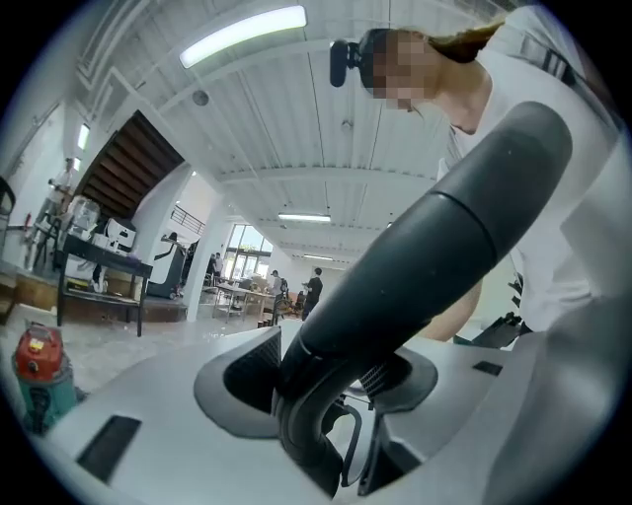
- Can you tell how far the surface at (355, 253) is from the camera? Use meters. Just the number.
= 4.32
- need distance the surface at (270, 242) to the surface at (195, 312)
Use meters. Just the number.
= 2.66
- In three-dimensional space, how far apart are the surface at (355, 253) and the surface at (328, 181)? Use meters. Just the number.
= 2.44
